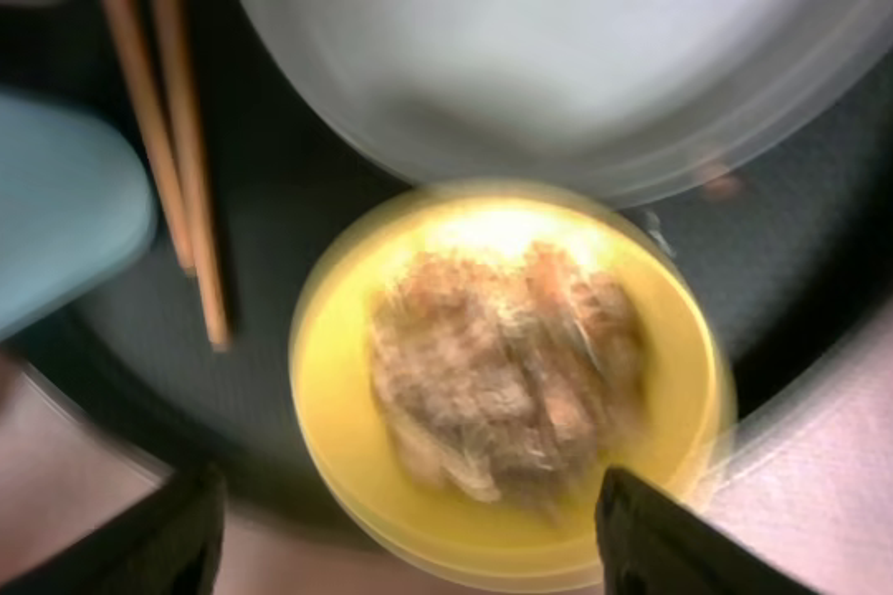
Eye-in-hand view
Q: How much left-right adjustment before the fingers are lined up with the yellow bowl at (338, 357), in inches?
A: Left by 0.9 inches
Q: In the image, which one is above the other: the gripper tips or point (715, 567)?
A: The gripper tips
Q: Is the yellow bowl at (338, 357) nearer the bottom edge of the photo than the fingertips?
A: No
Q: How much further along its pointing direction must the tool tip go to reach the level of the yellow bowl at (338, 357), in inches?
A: 3.0 inches
